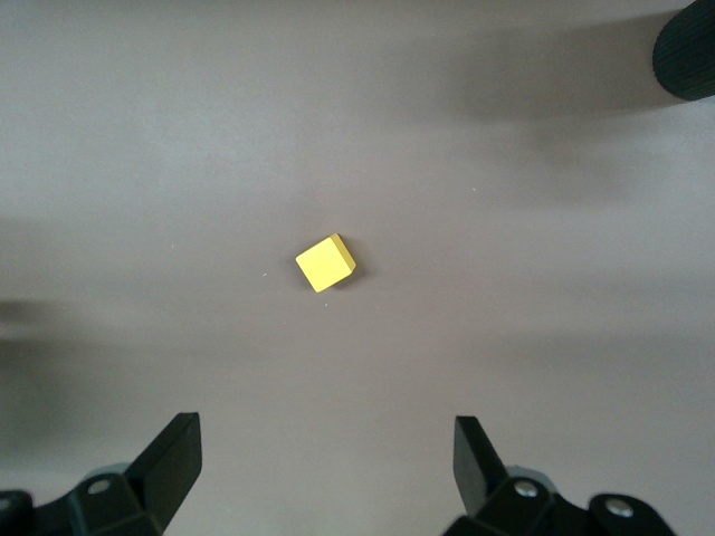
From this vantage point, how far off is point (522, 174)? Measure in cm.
The distance between the lens and point (522, 174) is 49.8 centimeters.
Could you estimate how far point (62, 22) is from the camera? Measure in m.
The distance between the lens and point (62, 22) is 0.535 meters.
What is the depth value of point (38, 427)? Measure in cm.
Relative to the camera, point (38, 427) sits at a depth of 65.4 centimeters.
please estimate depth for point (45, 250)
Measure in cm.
The distance from the camera to point (45, 250) is 59.7 centimeters.
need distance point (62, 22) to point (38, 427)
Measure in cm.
The estimated distance from point (38, 427) to point (62, 22) is 57.5 centimeters.
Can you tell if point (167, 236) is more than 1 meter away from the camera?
nope
